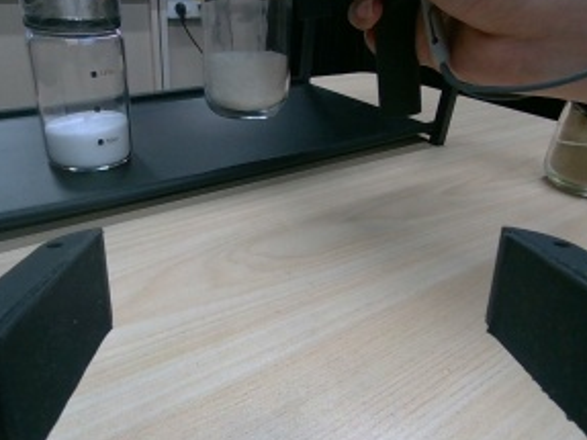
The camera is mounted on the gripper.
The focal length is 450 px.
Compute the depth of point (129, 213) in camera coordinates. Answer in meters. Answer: About 0.259 m from the camera.
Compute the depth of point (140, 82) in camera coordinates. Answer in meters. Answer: About 1.603 m from the camera.
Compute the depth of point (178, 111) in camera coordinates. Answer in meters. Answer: About 0.407 m from the camera.
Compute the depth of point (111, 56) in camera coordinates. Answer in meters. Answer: About 0.261 m from the camera.
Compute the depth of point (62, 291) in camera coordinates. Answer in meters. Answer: About 0.074 m from the camera.
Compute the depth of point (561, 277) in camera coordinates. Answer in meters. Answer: About 0.079 m from the camera.
